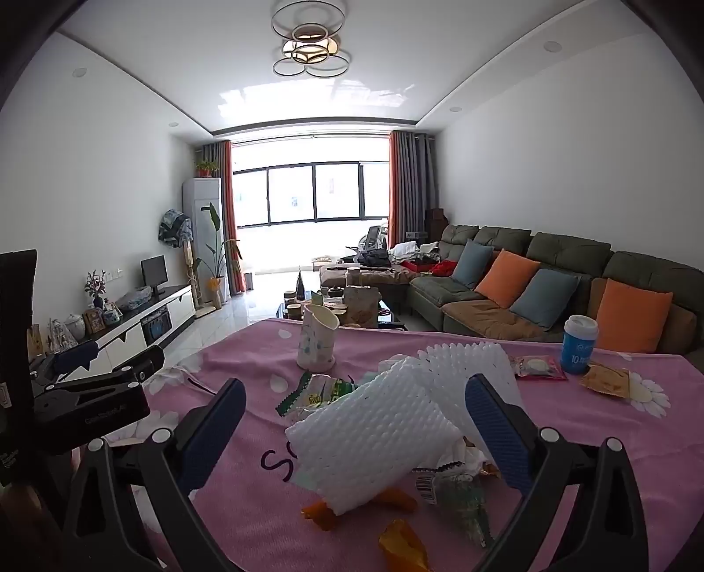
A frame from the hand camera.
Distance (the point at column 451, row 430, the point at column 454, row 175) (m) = 3.54
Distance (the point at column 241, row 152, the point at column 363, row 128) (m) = 1.97
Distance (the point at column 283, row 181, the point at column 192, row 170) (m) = 1.83
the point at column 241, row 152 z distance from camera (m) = 3.60
